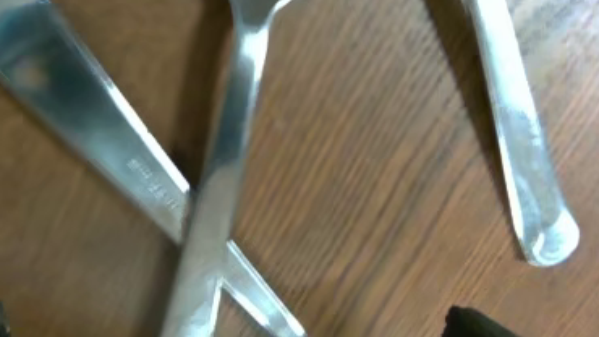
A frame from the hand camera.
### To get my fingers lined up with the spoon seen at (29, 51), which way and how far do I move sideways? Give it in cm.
4.3 cm to the left.

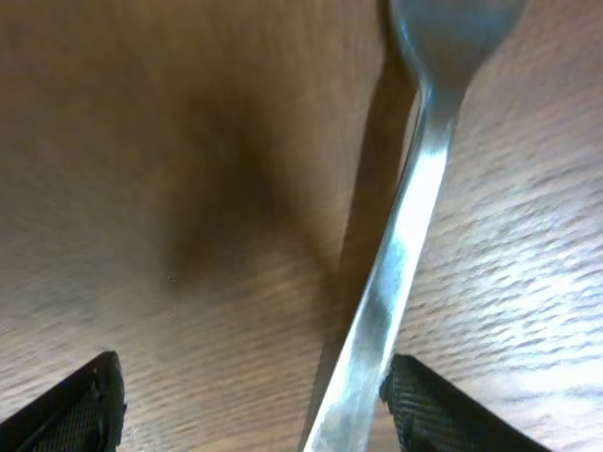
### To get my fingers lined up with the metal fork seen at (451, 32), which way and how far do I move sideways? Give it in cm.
3.9 cm to the right.

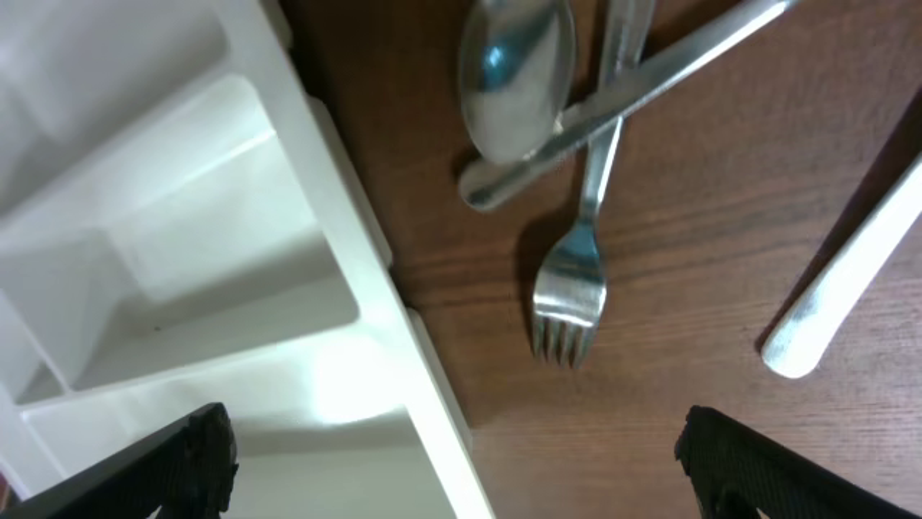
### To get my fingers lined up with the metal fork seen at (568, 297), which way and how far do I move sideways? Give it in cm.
4.4 cm to the right.

